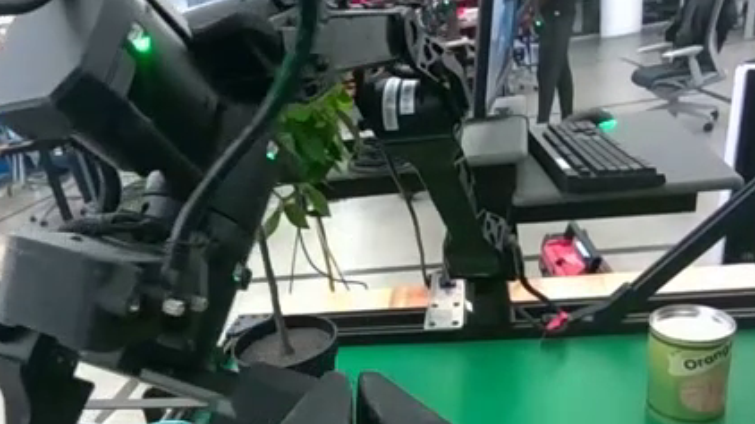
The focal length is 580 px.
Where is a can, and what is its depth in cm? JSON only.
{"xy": [691, 328], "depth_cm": 53.7}
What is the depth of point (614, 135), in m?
1.269
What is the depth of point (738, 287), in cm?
77.4
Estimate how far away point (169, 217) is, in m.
0.252
